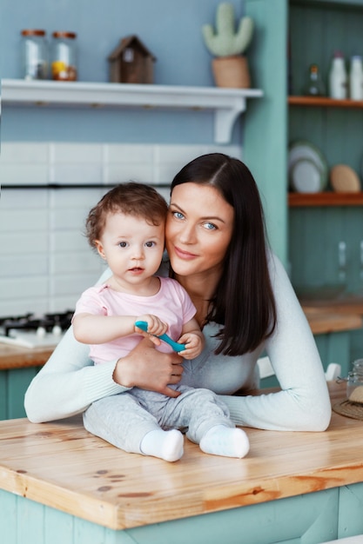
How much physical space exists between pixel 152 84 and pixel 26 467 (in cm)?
284

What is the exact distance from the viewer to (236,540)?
1.65 m

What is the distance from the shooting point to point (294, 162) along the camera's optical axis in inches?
190

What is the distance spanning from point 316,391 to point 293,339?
0.40 ft

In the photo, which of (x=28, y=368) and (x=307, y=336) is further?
(x=28, y=368)

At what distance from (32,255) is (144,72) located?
36.5 inches

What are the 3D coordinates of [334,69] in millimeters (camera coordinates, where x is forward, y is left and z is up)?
(4836, -758, 1005)

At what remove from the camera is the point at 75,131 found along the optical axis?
4.19 metres

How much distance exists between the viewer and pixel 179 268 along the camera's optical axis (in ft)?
6.64

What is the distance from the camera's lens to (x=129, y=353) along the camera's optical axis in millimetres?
1972

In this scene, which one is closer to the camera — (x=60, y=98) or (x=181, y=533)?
(x=181, y=533)

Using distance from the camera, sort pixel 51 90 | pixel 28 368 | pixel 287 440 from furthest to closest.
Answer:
1. pixel 51 90
2. pixel 28 368
3. pixel 287 440

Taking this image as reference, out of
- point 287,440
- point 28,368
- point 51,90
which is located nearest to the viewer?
point 287,440

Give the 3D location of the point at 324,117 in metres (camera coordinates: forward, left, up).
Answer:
(5.00, -0.73, 0.79)

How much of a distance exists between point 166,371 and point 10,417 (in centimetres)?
144

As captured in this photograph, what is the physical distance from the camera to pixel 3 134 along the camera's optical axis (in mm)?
3963

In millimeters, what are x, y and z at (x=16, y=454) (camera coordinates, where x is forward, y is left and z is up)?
(1823, 307, -340)

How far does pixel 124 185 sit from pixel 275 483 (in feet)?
2.28

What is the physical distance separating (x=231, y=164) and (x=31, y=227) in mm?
2136

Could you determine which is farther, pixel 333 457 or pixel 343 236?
pixel 343 236

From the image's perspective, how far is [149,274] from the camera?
1.96 meters

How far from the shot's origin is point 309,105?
16.0 ft

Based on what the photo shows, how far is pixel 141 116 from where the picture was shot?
4.38 metres
